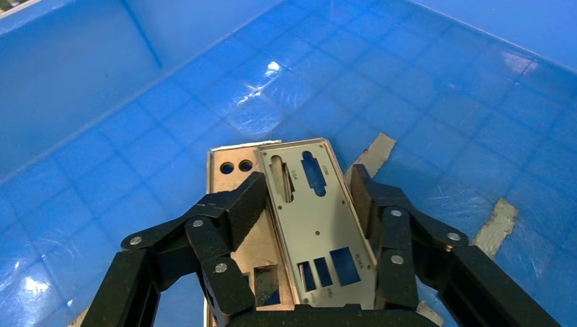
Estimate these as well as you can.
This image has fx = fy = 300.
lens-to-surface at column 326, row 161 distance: 17.5 centimeters
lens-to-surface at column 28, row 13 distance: 15.3 centimeters
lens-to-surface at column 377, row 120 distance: 19.3 centimeters
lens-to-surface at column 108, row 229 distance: 16.4 centimeters
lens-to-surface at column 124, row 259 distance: 9.4 centimeters
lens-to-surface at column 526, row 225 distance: 15.4 centimeters
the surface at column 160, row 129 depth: 19.7 centimeters
